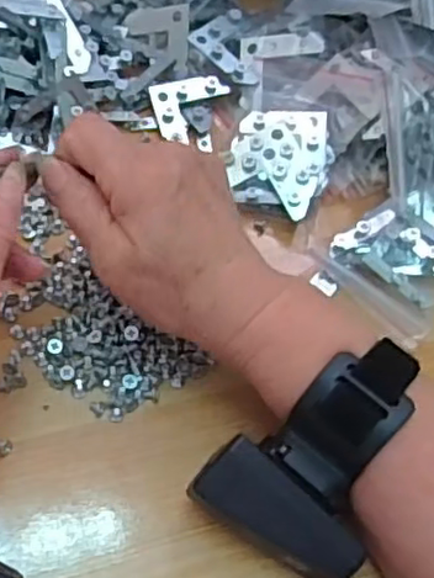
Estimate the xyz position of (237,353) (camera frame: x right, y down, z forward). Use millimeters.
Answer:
(7, 26, 307)

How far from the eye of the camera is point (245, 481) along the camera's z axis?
304 mm

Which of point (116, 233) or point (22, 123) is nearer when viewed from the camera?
point (116, 233)

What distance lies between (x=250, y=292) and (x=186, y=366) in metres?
0.068

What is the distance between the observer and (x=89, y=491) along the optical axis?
1.073 feet

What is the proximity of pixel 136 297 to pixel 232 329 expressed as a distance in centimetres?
4.1

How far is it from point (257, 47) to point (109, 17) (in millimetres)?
90

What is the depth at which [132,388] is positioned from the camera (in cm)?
34.8

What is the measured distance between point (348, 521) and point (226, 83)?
0.839ft

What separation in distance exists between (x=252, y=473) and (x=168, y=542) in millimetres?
52

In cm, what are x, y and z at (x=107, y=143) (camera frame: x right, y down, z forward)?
(-4.4, -5.7, 30.3)

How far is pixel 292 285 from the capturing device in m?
0.321

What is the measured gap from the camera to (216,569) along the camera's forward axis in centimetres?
32.0

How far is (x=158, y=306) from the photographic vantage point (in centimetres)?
30.3

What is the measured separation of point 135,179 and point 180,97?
161mm

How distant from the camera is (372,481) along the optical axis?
0.979 ft

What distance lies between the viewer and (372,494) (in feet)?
0.982

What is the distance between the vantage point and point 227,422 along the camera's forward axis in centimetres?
35.4

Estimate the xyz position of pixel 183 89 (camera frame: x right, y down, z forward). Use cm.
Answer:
(-2.1, -11.2, 43.9)
